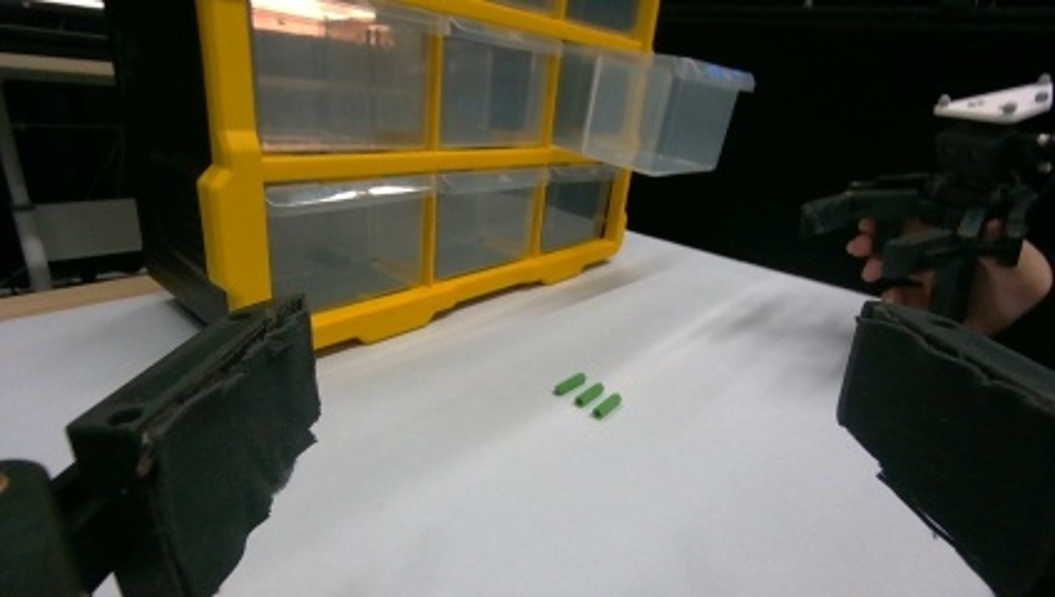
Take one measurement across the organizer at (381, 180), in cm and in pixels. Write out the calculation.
Real span ≈ 39.9 cm
Edge pixels: (143, 174), (628, 174)
Apparent span = 628 - 143 = 485 px
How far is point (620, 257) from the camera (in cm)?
60.0
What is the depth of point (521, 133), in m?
0.42
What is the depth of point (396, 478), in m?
0.24
